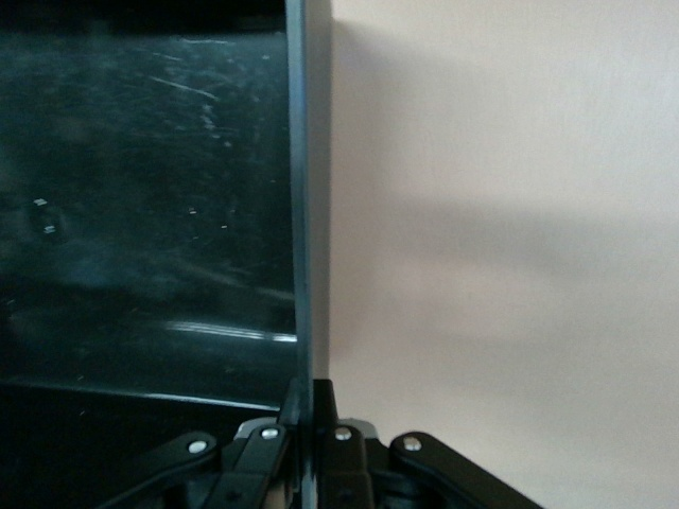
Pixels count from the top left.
Question: Depth comparison between pixel (122,397) and pixel (428,117): which is farther?
(1) pixel (428,117)
(2) pixel (122,397)
Answer: 2

Question: So how far away from us is pixel (195,391) in this picture?
(1) 24 cm
(2) 12 cm
(3) 49 cm
Answer: 1

Question: At what distance from the camera does pixel (518,120) appear?
(1) 11 cm
(2) 21 cm
Answer: 2

